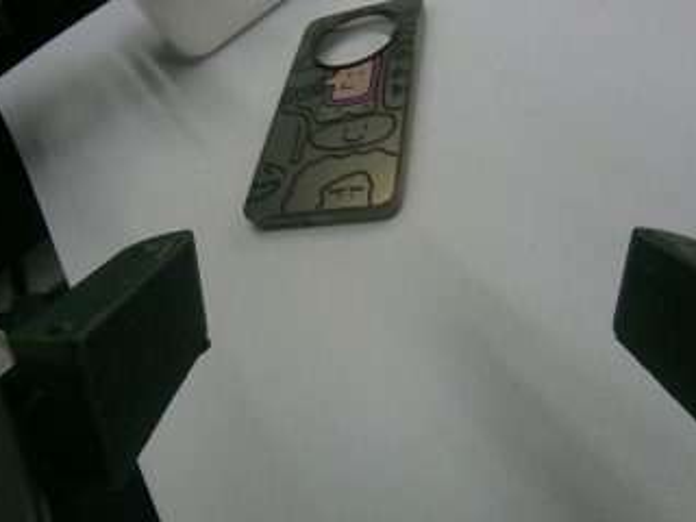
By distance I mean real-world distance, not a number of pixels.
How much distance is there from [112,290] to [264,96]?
24.8 cm

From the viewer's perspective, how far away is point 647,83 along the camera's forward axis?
0.198 metres

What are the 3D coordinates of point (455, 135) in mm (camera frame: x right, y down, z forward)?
(51, -60, 223)

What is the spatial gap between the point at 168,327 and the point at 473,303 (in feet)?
0.389

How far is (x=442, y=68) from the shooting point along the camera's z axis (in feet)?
0.829

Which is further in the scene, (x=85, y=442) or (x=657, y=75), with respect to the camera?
(x=657, y=75)

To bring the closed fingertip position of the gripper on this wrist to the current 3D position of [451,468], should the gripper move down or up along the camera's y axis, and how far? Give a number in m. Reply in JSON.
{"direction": "down", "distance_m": 0.058}

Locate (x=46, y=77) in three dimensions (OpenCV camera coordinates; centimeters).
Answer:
(-26.8, -16.4, 43.4)

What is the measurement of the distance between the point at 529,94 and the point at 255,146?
0.490 feet

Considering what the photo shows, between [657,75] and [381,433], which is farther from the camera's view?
[657,75]

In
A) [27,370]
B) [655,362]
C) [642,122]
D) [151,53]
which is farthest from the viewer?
[151,53]

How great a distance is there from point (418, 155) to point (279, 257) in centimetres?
8.2

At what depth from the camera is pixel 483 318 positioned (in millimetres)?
168

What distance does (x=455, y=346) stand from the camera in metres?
0.166

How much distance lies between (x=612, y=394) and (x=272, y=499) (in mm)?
115

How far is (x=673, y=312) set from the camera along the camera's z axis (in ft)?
0.270

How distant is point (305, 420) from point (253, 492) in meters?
0.029

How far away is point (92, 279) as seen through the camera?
0.262 feet

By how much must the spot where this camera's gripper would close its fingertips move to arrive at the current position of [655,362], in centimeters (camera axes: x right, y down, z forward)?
(4.4, 1.3, -2.4)

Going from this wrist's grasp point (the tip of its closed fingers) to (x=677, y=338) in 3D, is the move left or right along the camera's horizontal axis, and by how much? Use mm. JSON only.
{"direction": "right", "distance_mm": 44}

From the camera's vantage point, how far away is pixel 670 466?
0.408 feet

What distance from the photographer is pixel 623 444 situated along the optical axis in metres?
0.131

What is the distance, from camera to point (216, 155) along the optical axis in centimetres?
28.2

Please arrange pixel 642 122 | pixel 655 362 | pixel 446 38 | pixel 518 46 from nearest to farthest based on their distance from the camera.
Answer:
pixel 655 362, pixel 642 122, pixel 518 46, pixel 446 38

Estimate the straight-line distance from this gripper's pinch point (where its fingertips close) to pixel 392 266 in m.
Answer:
0.084

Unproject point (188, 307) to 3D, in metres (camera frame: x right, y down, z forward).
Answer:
(-0.030, 0.009, 0.091)

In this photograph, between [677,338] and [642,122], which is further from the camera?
[642,122]
